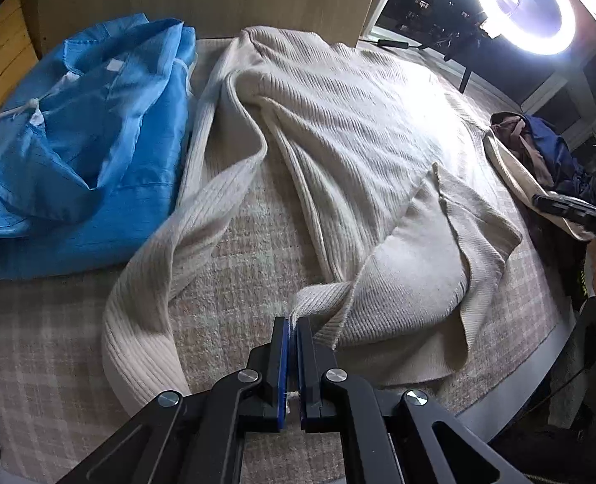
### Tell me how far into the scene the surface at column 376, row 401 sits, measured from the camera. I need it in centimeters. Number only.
6.1

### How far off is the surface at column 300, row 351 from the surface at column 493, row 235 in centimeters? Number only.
27.1

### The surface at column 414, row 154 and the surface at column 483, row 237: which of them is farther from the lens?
surface at column 414, row 154

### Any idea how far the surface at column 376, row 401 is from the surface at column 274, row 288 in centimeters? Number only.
13.5

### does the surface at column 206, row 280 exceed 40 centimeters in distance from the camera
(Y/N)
N

